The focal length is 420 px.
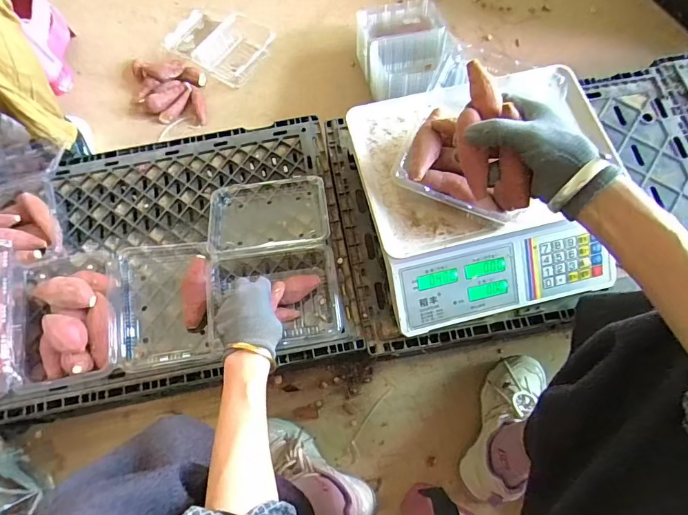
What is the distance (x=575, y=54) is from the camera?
3.412 ft

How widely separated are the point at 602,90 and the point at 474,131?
0.525 m

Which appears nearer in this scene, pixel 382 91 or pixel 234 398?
pixel 234 398

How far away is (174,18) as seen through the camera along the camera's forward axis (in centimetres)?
108.2

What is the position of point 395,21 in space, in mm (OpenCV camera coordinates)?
(118, -543, 957)

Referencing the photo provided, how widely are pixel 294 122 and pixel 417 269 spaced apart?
1.125 feet

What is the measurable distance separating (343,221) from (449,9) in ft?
2.667

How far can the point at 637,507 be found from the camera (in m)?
0.363

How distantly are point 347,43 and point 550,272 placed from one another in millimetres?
784

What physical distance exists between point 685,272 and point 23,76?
0.907 meters

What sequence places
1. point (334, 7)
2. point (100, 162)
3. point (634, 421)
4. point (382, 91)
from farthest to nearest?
point (334, 7)
point (382, 91)
point (100, 162)
point (634, 421)

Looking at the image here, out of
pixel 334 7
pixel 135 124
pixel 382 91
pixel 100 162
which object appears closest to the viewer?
pixel 100 162

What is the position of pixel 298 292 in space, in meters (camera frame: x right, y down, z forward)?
(-0.064, 0.049, 0.582)

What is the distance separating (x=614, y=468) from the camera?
377 mm

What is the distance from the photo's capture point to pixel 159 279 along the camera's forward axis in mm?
627

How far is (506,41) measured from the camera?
41.99 inches

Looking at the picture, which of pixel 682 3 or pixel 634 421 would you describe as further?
pixel 682 3

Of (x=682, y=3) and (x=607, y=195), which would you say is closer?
(x=607, y=195)

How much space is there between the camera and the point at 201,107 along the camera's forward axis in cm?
99.0

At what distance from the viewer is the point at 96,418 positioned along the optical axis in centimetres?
76.1

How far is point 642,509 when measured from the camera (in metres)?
0.361

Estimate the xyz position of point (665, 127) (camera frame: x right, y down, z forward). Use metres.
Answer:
(0.539, -0.219, 0.698)

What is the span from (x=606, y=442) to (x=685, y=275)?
17.4cm
